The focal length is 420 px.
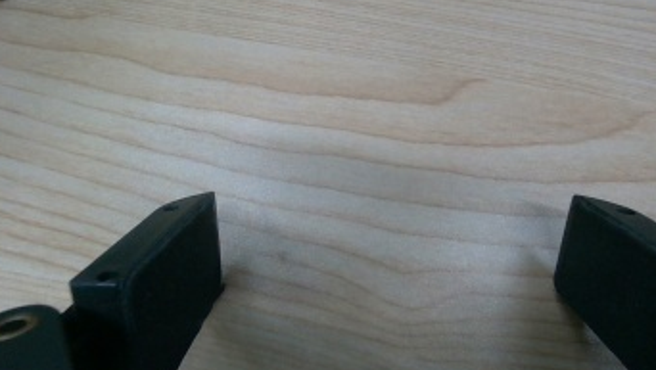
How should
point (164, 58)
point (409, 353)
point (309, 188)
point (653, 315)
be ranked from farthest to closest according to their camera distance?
point (164, 58) → point (309, 188) → point (409, 353) → point (653, 315)

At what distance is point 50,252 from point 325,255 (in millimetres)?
69

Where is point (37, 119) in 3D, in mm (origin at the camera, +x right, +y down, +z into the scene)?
(-87, -19, 128)

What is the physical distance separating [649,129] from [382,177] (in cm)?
8.0

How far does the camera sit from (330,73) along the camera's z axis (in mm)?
133

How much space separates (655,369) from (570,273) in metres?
0.02

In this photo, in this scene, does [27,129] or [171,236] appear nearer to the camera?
[171,236]

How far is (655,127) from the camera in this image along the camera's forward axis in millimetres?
117

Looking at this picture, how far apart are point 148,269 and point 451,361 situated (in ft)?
0.21

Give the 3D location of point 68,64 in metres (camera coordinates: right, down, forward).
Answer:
(-0.084, -0.039, 0.139)

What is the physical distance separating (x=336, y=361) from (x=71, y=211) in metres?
0.08

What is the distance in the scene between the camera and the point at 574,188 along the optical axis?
0.356ft

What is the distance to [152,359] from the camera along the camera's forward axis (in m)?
0.07

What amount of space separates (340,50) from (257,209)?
62mm

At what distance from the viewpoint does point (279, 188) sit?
11.3cm

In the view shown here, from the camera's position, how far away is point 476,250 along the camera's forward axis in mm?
101

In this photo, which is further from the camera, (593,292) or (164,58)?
(164,58)

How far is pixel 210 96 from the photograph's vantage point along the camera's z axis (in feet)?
0.43

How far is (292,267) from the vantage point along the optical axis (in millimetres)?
102

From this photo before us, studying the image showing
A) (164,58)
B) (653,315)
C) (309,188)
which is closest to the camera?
(653,315)

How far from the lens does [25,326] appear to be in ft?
0.19

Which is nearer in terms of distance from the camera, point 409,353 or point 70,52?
point 409,353

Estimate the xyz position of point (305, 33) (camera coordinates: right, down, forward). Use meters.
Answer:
(-0.007, -0.051, 0.142)
